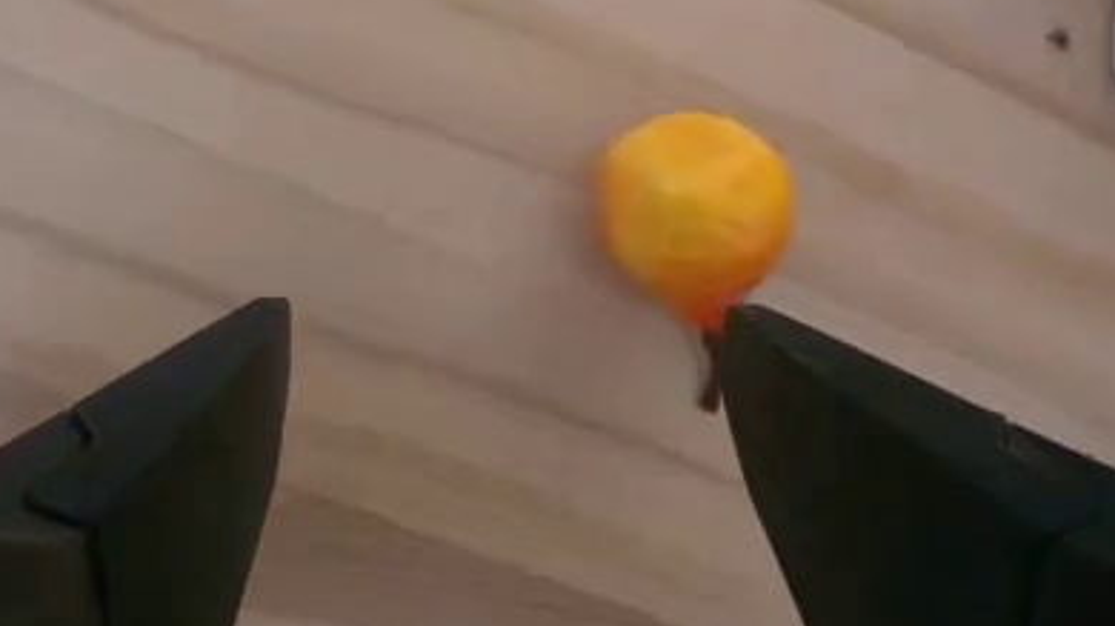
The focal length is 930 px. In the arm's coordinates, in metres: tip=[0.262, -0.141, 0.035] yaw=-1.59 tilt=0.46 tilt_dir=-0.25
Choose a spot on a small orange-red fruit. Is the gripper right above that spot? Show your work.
Small orange-red fruit: pixel (696, 215)
Where the gripper would land: (467, 310)
Error right in the picture ≈ 0.033 m
Error up in the picture ≈ 0.016 m
Picture right, in the arm's axes = (cos(yaw), sin(yaw)) = (cos(-1.59), sin(-1.59)) = (-0.019, -1.000)
Picture up, in the arm's axes = (-sin(yaw), cos(yaw)) = (1.000, -0.019)
Move = error right * picture right + error up * picture up = 0.033 * (-0.019, -1.000) + 0.016 * (1.000, -0.019) = (0.015, -0.033) m
Target = tip + move = (0.262, -0.141) + (0.015, -0.033) = (0.277, -0.174) m
Distance to move = sqrt(0.015^2 + (-0.033)^2) = 0.036 m
Lined up (within 0.02 m)? 0.036 >= 0.02, so no
